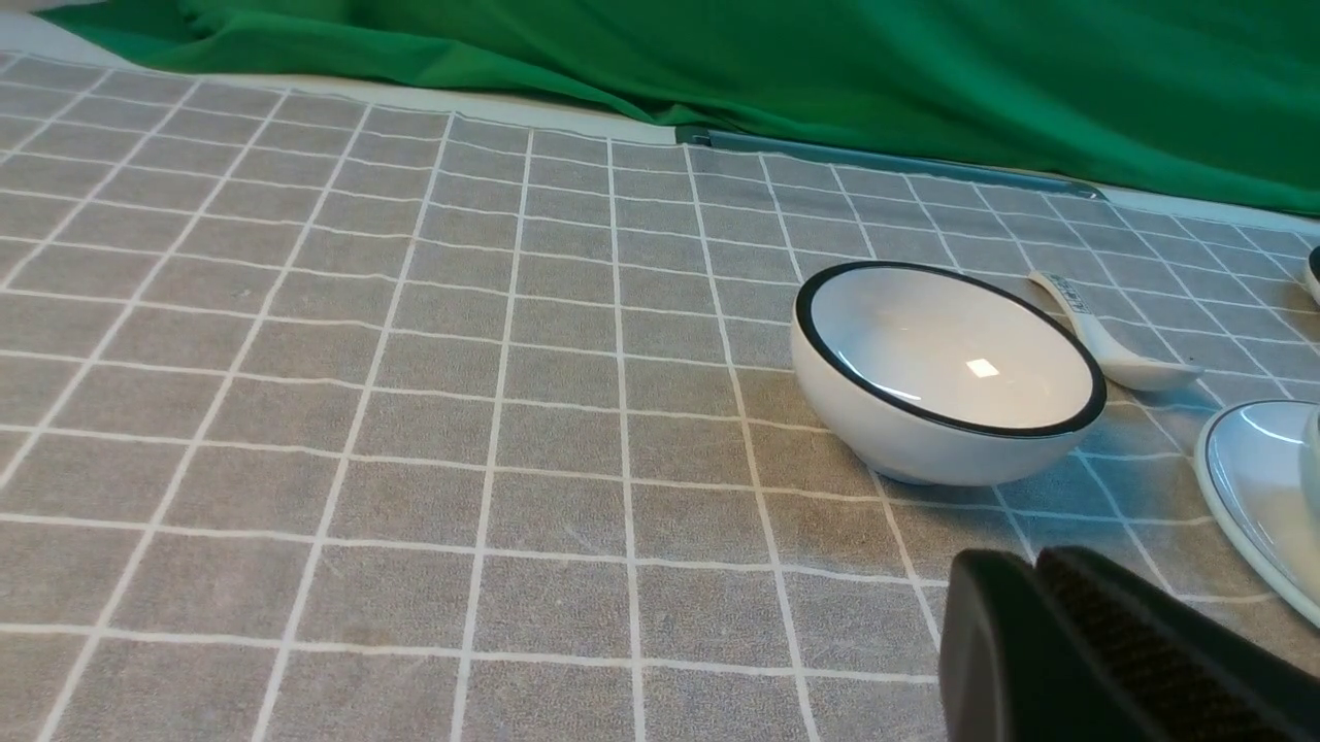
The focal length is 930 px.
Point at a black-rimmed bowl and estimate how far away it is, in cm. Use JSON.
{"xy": [945, 372], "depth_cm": 37.6}
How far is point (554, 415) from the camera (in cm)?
35.5
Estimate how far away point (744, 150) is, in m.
0.61
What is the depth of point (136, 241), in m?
0.40
